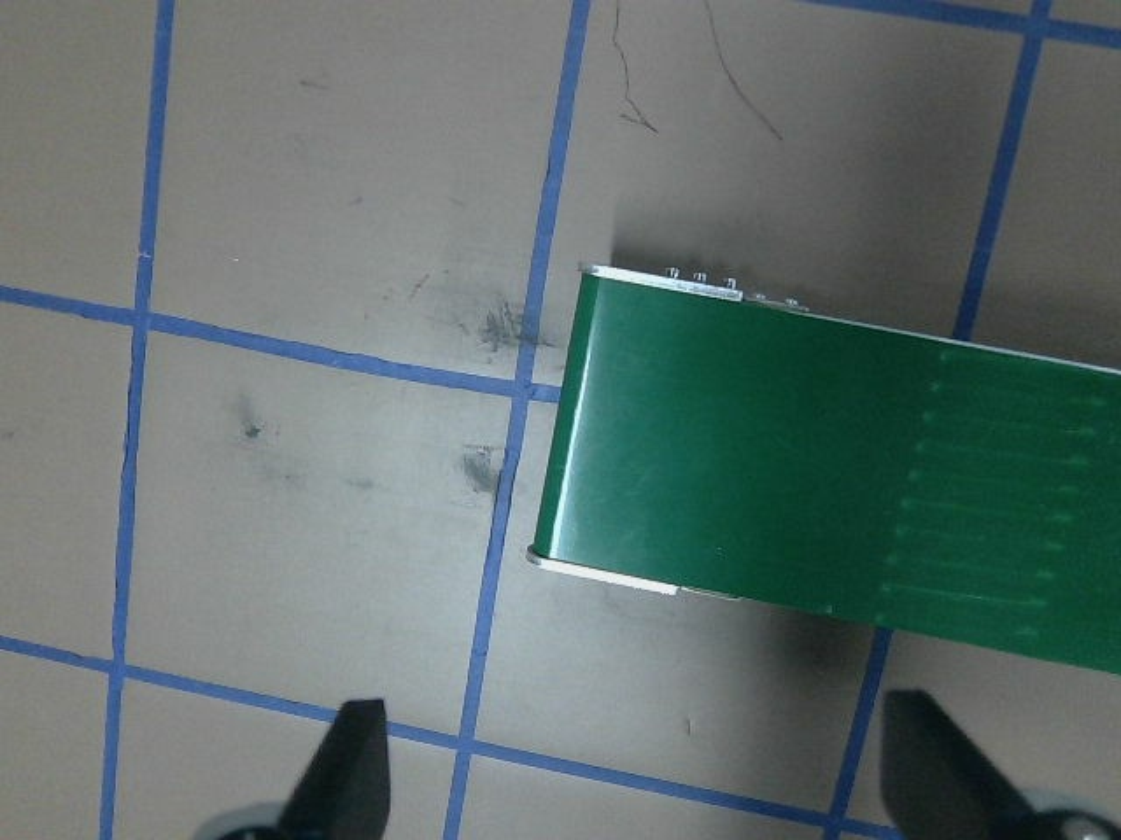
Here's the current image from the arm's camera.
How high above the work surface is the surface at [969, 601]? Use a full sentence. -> Measured up from the work surface, the surface at [969, 601] is at 72 mm.
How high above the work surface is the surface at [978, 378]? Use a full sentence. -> The surface at [978, 378] is 71 mm above the work surface.
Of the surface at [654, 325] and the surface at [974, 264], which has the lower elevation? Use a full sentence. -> Of the surface at [654, 325] and the surface at [974, 264], the surface at [974, 264] is lower.
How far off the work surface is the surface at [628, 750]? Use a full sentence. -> The surface at [628, 750] is 0 mm above the work surface.
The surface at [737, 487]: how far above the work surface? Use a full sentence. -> Measured up from the work surface, the surface at [737, 487] is at 71 mm.
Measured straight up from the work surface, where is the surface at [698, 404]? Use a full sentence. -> Measured up from the work surface, the surface at [698, 404] is at 71 mm.
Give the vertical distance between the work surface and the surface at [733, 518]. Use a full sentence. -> Measured up from the work surface, the surface at [733, 518] is at 72 mm.
